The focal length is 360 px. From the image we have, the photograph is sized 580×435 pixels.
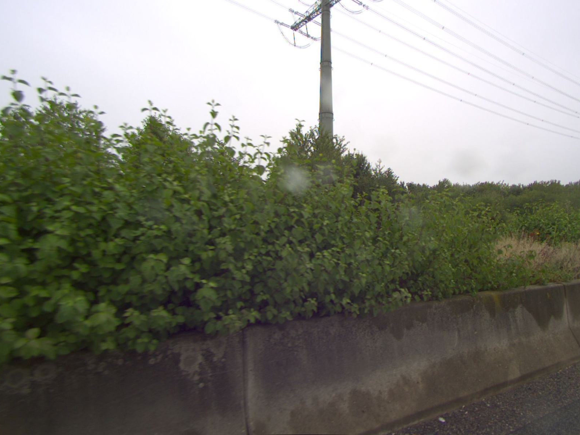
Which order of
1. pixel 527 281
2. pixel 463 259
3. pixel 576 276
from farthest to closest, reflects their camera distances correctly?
pixel 576 276
pixel 527 281
pixel 463 259

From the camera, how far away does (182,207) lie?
2.14 m

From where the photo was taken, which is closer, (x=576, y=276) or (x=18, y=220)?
(x=18, y=220)

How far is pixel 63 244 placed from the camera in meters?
1.86

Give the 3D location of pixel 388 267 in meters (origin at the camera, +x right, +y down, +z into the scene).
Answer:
(0.83, 0.40, 2.94)

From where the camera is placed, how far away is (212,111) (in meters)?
2.35

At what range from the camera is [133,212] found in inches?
82.6

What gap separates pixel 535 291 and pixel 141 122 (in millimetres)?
4299

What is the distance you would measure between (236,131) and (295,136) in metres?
0.52

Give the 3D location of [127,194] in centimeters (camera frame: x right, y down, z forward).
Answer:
(-107, -15, 242)

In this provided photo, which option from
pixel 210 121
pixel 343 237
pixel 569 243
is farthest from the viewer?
pixel 569 243

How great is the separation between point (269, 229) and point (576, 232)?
5.98m

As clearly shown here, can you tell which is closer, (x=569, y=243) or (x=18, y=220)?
(x=18, y=220)

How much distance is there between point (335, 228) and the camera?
8.91 ft

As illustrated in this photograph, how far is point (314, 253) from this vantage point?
2801 millimetres

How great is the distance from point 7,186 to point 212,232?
1.12 metres

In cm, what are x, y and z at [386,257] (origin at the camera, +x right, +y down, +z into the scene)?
(75, 30, 272)

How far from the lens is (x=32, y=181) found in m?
2.15

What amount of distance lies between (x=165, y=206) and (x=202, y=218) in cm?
48

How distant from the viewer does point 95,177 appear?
2.23 metres

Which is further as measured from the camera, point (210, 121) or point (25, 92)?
point (210, 121)

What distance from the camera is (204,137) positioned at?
2.41 meters

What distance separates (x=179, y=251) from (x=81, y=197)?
58 centimetres
